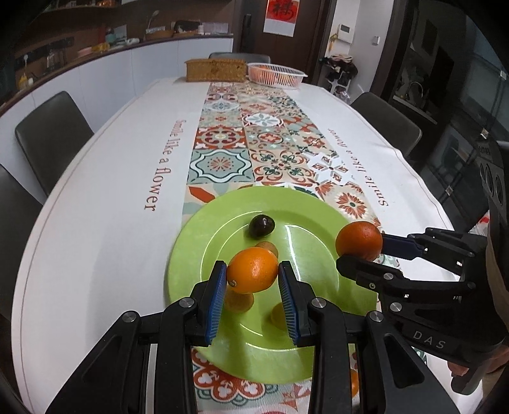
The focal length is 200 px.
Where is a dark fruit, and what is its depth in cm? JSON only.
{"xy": [262, 224], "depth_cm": 20.6}
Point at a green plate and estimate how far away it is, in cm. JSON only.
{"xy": [248, 348], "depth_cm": 13.8}
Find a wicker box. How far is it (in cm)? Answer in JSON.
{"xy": [200, 69], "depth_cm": 61.9}
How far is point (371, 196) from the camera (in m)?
0.303
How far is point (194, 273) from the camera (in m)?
0.173
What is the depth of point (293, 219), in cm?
23.6
